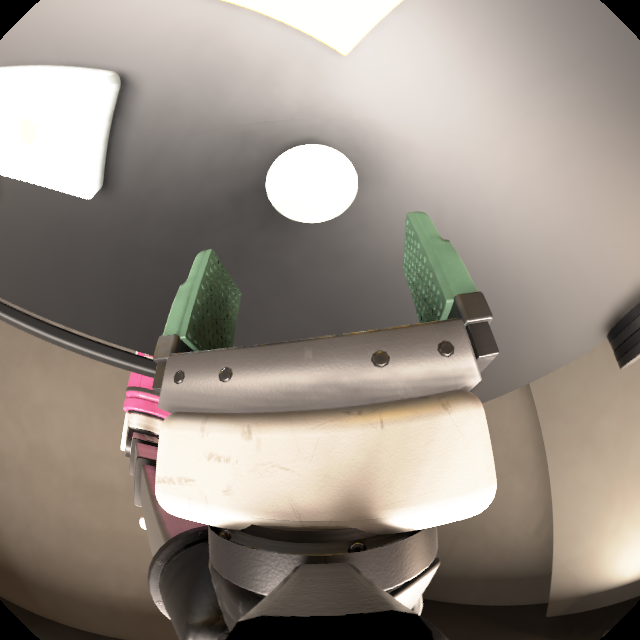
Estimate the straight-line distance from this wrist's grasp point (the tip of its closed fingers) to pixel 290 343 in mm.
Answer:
69

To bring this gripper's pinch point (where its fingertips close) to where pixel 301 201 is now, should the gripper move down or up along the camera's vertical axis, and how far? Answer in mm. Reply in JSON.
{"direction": "up", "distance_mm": 47}

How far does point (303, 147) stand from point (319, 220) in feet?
0.185

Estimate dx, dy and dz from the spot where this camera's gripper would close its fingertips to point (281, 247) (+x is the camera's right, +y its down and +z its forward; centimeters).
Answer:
(-2.9, -3.0, 8.7)

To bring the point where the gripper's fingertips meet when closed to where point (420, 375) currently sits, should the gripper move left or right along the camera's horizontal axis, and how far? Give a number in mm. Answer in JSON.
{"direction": "right", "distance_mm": 29}

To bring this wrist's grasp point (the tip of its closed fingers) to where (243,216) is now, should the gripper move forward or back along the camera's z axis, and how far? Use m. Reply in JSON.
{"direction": "forward", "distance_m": 0.057}

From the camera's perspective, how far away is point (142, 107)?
95 millimetres

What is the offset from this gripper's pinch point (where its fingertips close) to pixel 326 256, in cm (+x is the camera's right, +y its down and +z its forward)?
(1.0, -2.4, 9.9)

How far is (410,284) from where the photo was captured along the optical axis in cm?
12.4

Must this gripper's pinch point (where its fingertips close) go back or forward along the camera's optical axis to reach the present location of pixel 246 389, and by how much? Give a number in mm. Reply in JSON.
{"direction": "back", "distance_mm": 62}

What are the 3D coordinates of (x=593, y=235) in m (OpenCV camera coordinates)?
(0.346, -0.107, 0.177)

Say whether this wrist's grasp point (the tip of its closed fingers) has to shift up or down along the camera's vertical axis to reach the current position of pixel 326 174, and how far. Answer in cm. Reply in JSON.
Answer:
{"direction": "up", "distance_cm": 5.8}

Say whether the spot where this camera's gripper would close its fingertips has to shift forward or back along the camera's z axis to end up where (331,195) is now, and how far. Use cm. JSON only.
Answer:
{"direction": "forward", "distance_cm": 2.9}

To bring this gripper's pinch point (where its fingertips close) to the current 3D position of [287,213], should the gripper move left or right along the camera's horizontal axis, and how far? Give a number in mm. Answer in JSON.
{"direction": "left", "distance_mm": 19}

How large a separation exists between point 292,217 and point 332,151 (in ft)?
0.184

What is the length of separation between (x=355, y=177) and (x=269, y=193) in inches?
2.24

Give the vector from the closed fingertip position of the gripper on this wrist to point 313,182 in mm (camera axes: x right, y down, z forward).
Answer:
(0, -55, 20)

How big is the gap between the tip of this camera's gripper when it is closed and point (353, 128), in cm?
9.2

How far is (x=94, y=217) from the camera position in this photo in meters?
0.155

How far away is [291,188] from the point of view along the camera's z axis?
150mm
